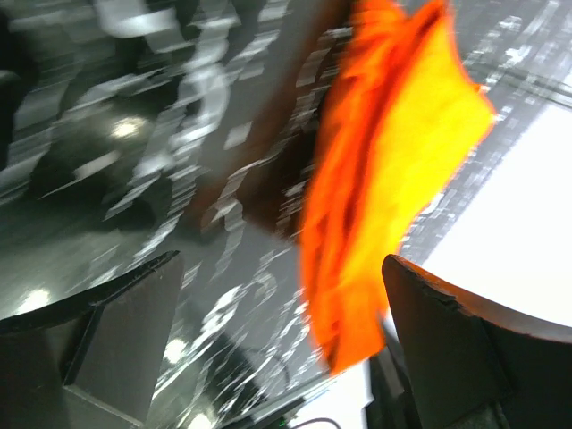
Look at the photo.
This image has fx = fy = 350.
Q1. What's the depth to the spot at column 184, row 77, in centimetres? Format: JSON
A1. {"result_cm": 12.2}

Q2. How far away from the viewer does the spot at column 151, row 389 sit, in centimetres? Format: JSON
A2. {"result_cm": 11.8}

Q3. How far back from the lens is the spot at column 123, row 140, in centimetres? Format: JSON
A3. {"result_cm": 12.0}

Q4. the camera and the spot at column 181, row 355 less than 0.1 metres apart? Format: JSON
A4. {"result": false}

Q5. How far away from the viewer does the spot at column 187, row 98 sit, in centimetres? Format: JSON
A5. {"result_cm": 12.7}

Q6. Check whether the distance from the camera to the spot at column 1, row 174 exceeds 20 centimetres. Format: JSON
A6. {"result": false}

